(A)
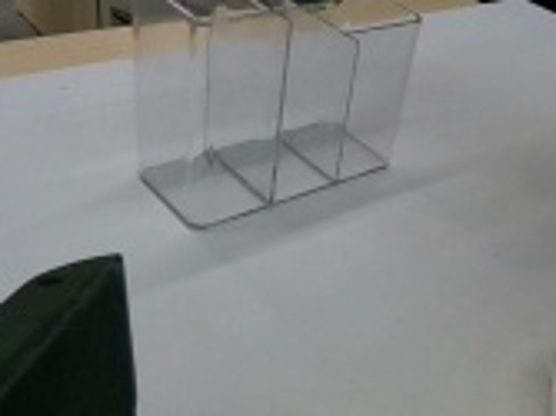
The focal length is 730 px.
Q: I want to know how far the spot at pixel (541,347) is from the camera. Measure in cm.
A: 29.2 centimeters
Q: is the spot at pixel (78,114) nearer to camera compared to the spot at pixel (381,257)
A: no
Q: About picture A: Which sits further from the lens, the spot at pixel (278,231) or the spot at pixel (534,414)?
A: the spot at pixel (278,231)
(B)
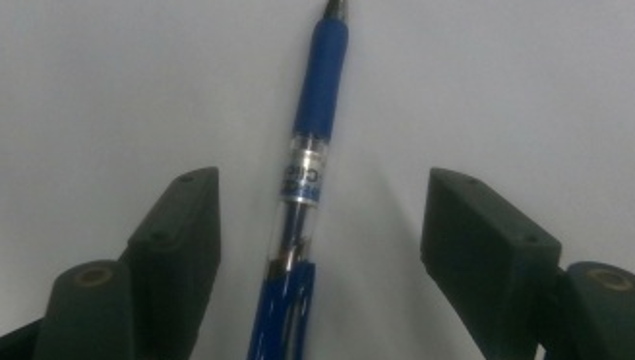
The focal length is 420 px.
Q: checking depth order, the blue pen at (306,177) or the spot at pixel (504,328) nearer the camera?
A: the spot at pixel (504,328)
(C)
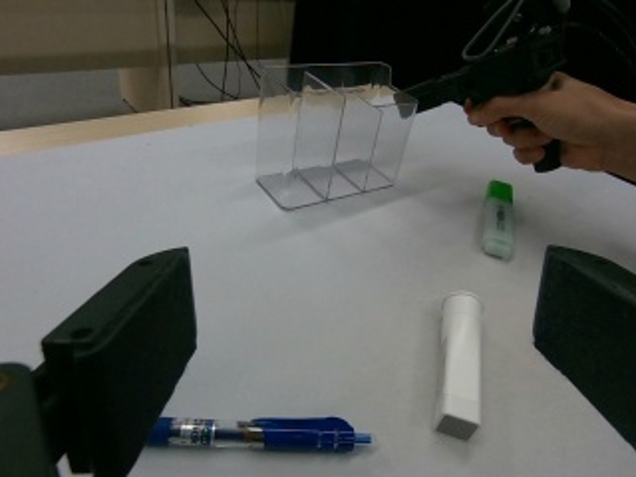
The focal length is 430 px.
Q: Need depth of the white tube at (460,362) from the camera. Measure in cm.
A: 23.3 centimeters
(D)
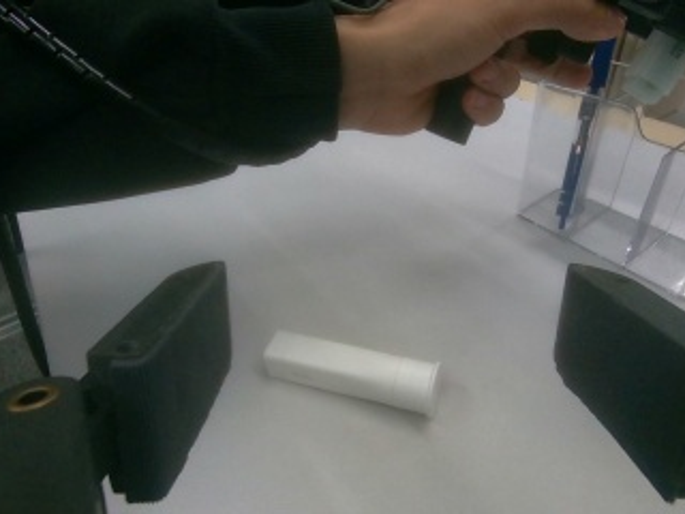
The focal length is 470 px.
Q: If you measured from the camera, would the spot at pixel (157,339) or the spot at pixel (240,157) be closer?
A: the spot at pixel (157,339)
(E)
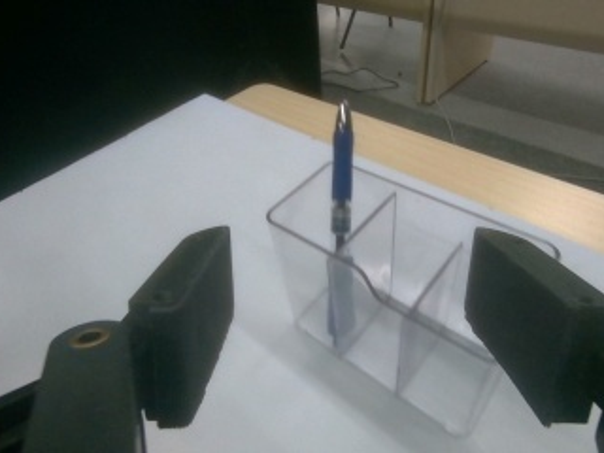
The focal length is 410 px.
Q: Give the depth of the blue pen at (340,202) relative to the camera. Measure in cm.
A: 23.4 centimeters
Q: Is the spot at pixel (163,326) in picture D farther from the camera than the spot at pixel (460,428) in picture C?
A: no
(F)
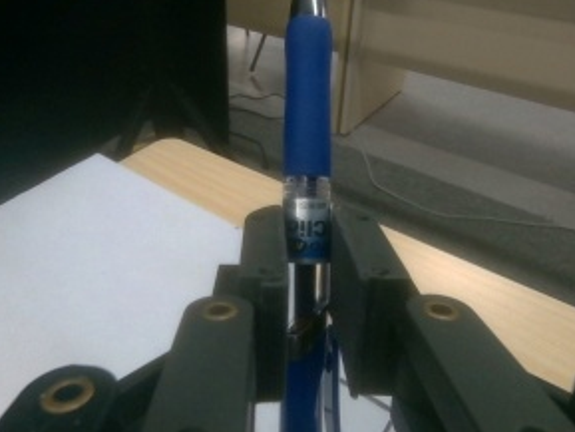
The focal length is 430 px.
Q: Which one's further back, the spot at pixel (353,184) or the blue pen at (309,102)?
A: the spot at pixel (353,184)
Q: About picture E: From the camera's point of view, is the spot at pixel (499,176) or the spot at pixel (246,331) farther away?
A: the spot at pixel (499,176)
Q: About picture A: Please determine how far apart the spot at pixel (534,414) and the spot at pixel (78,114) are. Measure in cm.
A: 28.9 centimeters
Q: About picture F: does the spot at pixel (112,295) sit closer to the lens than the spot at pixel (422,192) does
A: yes
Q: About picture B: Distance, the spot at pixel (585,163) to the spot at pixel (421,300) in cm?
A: 6.3 centimeters
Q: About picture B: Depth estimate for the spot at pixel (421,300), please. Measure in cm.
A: 12.2 centimeters
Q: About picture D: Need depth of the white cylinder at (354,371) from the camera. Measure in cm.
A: 22.5 centimeters
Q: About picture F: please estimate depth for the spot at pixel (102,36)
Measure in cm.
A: 103.5 centimeters
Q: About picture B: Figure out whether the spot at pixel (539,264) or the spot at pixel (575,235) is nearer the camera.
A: the spot at pixel (539,264)
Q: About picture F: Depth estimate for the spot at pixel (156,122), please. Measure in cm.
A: 132.1 centimeters
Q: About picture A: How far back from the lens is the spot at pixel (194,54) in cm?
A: 29.7 centimeters
